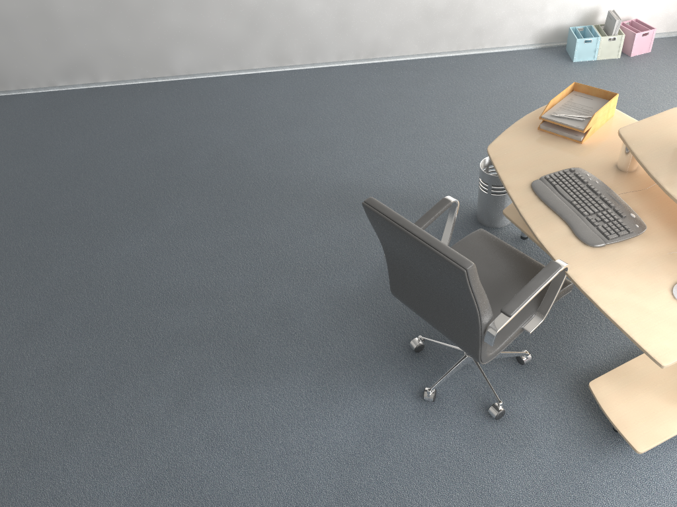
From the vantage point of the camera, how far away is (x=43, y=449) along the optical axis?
2663 mm

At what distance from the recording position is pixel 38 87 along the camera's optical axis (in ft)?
18.3

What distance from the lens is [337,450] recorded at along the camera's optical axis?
2.50 m

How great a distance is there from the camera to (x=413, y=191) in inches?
149

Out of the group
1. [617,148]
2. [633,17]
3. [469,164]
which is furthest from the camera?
[633,17]

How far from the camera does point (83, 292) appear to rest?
3418 millimetres

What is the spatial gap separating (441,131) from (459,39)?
1294 millimetres

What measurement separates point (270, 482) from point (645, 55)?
4433 mm

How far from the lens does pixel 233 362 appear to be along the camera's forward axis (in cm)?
291

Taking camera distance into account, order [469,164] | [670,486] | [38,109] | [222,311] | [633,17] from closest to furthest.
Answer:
[670,486] < [222,311] < [469,164] < [633,17] < [38,109]

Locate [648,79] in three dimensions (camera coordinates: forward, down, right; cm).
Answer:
(447, -133, 237)

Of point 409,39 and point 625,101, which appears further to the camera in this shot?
point 409,39

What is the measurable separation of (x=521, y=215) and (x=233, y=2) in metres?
3.62

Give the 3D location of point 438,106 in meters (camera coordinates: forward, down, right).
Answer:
(4.53, -1.14, 0.77)

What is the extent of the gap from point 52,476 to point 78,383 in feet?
1.61

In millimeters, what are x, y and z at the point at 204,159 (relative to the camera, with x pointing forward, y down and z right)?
(4346, -698, -992)

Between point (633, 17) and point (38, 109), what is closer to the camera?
point (633, 17)

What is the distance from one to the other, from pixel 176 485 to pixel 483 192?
2.17 metres

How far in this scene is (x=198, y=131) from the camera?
467cm

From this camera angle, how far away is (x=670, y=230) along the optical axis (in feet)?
7.25

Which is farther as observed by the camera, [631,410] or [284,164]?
[284,164]

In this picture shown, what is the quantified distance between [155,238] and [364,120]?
1825mm

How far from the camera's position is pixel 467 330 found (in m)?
2.08
